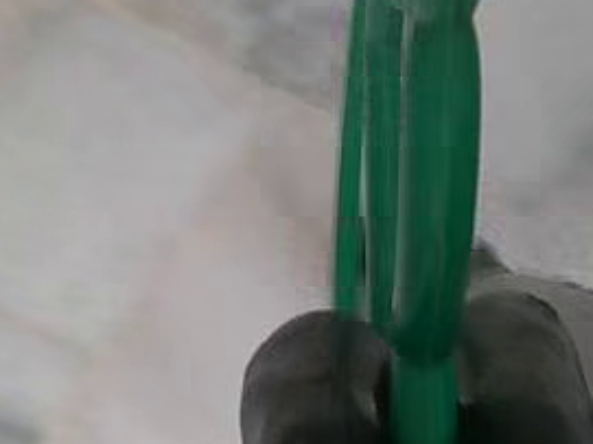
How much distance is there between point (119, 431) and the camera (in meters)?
0.622

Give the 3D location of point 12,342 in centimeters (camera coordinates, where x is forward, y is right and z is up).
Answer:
(62.3, -20.2, -8.7)

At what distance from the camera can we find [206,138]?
2.005 ft

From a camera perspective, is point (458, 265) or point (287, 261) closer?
point (458, 265)

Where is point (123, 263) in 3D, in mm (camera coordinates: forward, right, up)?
(617, -120, -31)

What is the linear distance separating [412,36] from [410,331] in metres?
0.024

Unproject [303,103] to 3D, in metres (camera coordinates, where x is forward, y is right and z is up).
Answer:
(0.607, 0.005, 0.078)

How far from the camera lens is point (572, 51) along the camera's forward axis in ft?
1.961

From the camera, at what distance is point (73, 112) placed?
0.616m

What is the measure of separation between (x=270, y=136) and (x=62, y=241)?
0.163 meters

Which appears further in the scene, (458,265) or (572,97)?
(572,97)

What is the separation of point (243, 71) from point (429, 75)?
550 millimetres

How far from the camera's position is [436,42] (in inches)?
2.69

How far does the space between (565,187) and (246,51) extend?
0.774 feet

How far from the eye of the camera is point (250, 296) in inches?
24.06

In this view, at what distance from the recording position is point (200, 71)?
61.1cm

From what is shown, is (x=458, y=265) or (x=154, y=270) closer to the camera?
(x=458, y=265)

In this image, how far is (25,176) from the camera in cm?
61.9

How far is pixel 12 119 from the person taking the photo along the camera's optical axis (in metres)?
0.619

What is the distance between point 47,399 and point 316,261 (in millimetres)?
218

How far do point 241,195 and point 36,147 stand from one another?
0.146 m
